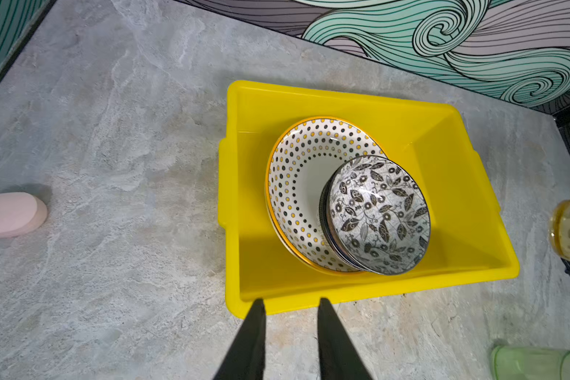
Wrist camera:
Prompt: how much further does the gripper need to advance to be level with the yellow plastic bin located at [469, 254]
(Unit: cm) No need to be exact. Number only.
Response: 21

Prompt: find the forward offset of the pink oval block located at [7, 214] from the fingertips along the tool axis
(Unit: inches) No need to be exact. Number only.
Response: 6

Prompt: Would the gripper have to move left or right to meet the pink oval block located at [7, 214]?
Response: left

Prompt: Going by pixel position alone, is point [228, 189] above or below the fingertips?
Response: above

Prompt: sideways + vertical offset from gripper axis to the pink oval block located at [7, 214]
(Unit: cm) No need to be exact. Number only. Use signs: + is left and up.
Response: 29, -7

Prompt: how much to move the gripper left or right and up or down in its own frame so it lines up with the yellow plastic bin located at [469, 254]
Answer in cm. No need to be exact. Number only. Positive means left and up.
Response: -27, -18

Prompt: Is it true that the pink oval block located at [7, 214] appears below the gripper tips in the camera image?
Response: no

